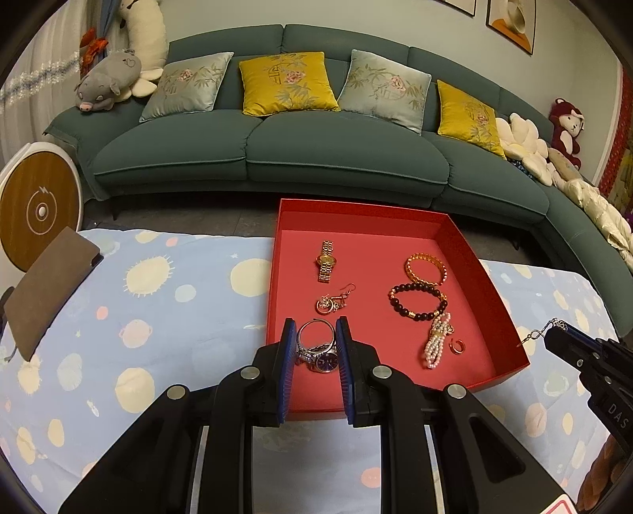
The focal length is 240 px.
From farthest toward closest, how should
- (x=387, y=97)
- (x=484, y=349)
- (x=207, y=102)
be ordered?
(x=387, y=97) > (x=207, y=102) > (x=484, y=349)

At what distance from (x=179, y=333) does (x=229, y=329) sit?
2.01 inches

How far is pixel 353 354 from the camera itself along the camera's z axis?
88 mm

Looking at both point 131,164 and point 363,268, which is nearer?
point 363,268

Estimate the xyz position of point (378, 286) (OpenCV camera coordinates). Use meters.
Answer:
(0.067, 0.023, 0.269)

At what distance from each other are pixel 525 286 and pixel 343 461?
1.229ft

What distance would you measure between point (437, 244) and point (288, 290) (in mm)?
231

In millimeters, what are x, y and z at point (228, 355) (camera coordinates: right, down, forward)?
(-78, 78, 194)

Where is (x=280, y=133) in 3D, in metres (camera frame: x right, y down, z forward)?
(-0.120, -0.423, 0.695)

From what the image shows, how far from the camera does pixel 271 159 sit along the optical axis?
2.257ft

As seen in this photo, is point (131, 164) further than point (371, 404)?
Yes

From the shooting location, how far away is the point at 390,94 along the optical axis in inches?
33.87

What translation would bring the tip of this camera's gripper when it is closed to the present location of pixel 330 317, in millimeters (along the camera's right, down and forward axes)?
(13, 15, 104)

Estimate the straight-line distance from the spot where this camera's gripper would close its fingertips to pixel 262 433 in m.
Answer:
0.10

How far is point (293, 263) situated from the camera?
0.28 metres

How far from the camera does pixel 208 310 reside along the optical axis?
8.71 inches

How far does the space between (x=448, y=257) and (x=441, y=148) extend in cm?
73.6

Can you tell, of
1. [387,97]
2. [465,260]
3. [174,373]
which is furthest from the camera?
[387,97]

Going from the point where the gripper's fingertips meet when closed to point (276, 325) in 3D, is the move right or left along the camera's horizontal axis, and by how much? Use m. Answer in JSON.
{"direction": "left", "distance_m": 0.038}

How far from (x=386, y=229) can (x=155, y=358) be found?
315 mm

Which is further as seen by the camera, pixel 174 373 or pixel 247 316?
pixel 247 316

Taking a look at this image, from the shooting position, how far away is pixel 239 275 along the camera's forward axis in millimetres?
257

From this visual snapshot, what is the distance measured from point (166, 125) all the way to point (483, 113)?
59.11 inches

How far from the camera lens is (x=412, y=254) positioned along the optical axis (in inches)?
12.25

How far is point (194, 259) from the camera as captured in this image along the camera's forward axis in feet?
0.87

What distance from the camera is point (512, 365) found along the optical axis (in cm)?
17.2

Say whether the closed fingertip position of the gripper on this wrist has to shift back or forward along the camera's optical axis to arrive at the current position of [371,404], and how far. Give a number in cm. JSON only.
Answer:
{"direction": "back", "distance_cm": 6.4}
